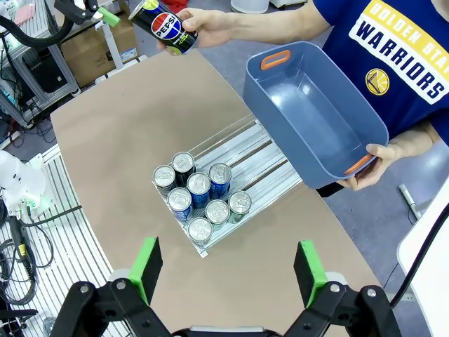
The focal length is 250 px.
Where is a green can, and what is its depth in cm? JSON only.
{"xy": [239, 201], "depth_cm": 53.7}
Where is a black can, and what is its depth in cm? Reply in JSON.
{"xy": [150, 15], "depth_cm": 33.2}
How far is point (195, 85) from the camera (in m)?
0.81
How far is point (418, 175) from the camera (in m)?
1.80
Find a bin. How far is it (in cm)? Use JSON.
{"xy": [309, 107], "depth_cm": 53.2}
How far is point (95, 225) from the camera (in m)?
0.63
